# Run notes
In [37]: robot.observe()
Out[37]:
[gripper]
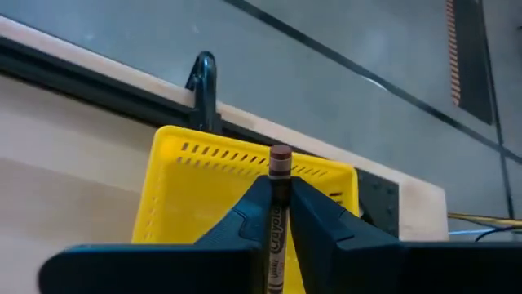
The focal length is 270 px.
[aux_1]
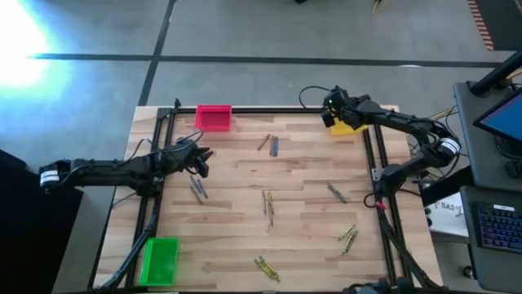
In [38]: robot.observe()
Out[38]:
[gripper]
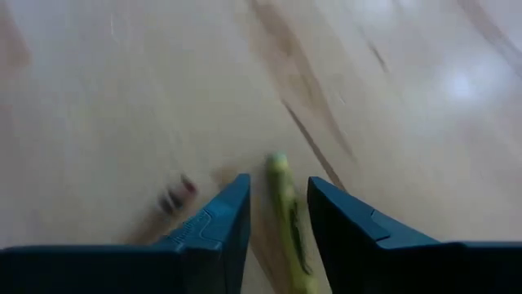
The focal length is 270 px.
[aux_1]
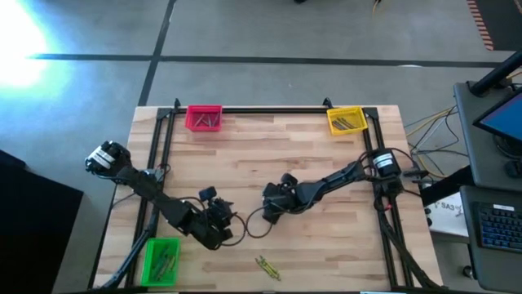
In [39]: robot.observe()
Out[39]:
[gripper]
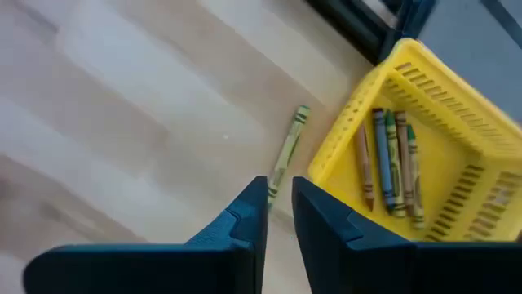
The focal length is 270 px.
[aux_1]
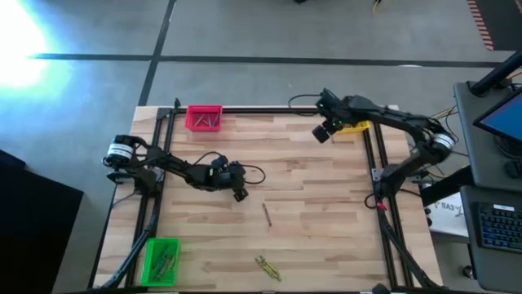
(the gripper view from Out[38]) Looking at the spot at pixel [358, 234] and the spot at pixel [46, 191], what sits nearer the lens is the spot at pixel [358, 234].
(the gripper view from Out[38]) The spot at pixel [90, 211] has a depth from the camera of 3.5 inches.
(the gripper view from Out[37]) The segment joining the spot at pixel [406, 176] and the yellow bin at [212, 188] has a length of 9.2 inches.
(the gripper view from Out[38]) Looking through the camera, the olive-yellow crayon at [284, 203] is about 3.8 inches away.
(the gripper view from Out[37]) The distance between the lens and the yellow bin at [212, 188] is 8.6 inches.
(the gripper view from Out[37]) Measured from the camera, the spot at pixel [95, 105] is 7.9 inches away.
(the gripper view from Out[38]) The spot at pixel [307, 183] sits 4.0 inches from the camera.
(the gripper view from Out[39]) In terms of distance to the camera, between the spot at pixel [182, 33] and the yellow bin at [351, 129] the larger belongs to the spot at pixel [182, 33].
